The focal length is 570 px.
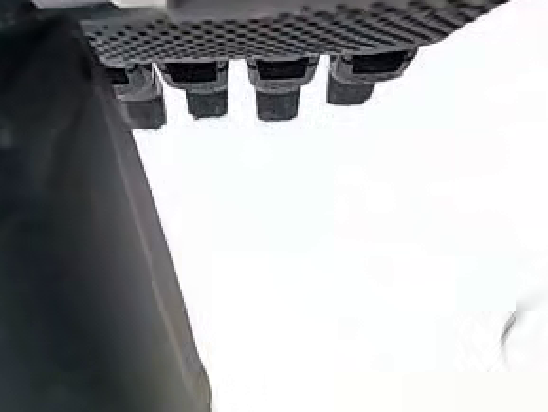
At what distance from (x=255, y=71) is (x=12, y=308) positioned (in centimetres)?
9.3

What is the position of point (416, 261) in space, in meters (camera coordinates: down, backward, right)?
(0.081, -0.845, 0.204)

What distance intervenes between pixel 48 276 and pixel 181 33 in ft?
0.172

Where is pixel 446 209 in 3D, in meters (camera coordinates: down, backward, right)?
(0.006, -0.814, 0.236)

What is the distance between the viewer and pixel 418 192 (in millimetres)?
825

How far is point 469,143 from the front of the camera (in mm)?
788

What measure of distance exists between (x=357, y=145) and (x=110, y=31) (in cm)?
77.6

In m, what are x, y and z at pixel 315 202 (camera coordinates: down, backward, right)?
(-0.005, -0.888, 0.063)

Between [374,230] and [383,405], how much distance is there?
11.08 inches

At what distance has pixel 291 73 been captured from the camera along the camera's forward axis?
133mm

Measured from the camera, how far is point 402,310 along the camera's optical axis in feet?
2.844

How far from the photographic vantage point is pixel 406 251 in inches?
33.37

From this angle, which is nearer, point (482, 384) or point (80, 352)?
point (80, 352)

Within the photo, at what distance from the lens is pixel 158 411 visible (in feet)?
0.209

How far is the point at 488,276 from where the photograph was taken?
810 millimetres

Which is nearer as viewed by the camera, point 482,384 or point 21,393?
point 21,393

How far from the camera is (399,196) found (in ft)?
2.744

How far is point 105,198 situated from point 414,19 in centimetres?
5.1

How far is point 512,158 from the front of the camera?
2.528 ft
